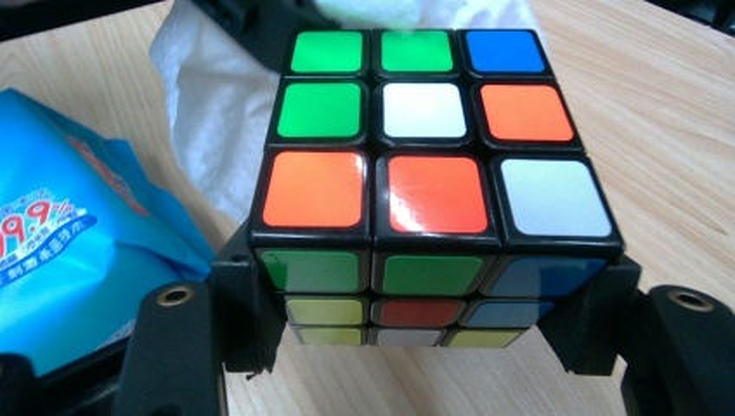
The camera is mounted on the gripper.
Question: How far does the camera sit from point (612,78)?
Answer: 0.263 m

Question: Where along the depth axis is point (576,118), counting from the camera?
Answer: 0.237 m

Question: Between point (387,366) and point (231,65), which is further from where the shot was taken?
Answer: Point (387,366)

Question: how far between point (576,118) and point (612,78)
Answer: 0.059 m

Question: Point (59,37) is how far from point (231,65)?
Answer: 0.309 m

